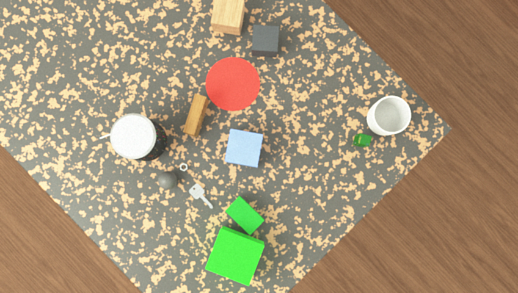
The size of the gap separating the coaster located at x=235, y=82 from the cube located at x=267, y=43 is 14 mm.
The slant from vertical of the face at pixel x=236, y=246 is 90°.
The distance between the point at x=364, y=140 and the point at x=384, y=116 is 78 mm.
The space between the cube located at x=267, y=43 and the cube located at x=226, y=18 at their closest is 23 mm.
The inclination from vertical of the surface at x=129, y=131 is 90°.
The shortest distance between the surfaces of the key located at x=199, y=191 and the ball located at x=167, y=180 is 26 mm.
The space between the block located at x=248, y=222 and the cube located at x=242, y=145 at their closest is 55 mm.
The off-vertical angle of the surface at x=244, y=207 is 90°.
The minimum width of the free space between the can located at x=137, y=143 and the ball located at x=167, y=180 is 29 mm.
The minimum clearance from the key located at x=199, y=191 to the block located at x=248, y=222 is 24 mm.
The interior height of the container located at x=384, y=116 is 53 mm.
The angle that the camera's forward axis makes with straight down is 4°.
